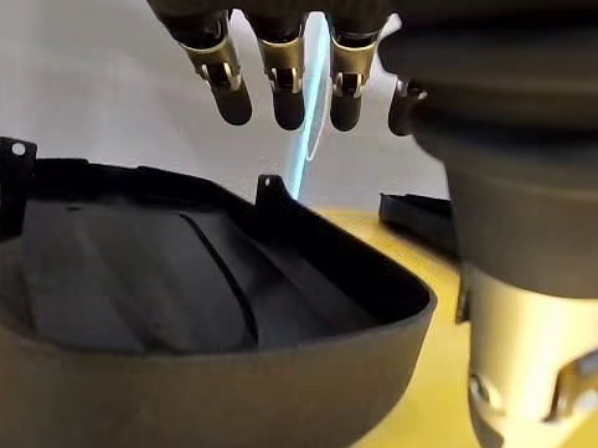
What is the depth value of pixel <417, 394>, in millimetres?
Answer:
~185 mm
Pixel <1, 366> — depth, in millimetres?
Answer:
~86 mm
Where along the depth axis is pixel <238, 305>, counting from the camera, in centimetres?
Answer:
~21.0 cm
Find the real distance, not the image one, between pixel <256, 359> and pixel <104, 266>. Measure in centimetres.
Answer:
~16.4 cm
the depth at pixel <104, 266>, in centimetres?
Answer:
~22.2 cm
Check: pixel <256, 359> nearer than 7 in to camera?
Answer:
yes
